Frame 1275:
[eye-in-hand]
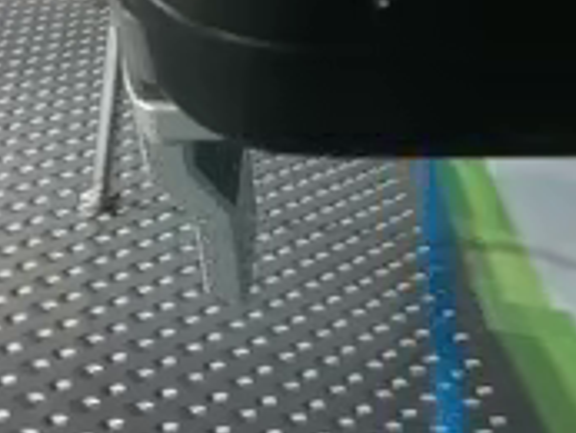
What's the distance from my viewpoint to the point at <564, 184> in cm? 68.6
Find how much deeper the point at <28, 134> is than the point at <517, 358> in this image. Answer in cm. 9.2
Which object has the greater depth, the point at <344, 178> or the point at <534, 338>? point at <344, 178>
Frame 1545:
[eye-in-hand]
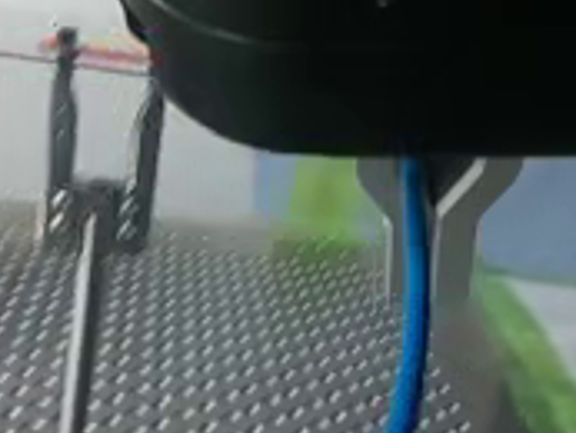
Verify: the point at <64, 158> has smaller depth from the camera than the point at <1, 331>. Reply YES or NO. YES.
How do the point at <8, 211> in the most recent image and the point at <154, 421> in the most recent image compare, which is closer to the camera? point at <154, 421> in the most recent image
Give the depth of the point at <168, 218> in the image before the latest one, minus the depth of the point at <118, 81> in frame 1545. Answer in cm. -60.3
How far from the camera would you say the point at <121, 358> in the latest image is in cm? 48.9
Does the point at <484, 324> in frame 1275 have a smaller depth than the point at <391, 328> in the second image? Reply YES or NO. YES.
